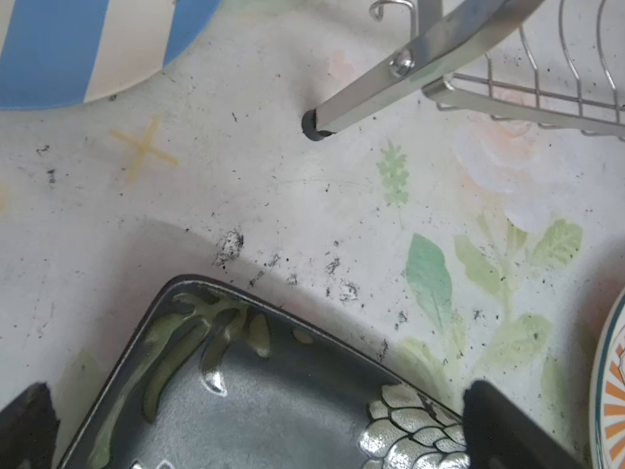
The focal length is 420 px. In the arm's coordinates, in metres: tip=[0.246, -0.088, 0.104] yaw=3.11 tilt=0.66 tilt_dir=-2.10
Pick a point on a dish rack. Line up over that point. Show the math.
Dish rack: pixel (563, 74)
Where the gripper would land: (194, 325)
Gap right in the image ~ 0.278 m
Gap up in the image ~ 0.139 m
Image right, in the arm's axes = (cos(yaw), sin(yaw)) = (cos(3.11), sin(3.11)) = (-1.000, 0.032)
Image up, in the arm's axes = (-sin(yaw), cos(yaw)) = (-0.032, -1.000)
Move = gap right * image right + gap up * image up = 0.278 * (-1.000, 0.032) + 0.139 * (-0.032, -1.000) = (-0.282, -0.130) m
New position = tip + move = (0.246, -0.088) + (-0.282, -0.130) = (-0.036, -0.218) m
Distance to move = sqrt((-0.282)**2 + (-0.130)**2) = 0.311 m
Lined up before the move (within 0.02 m)? 0.311 >= 0.02, so no
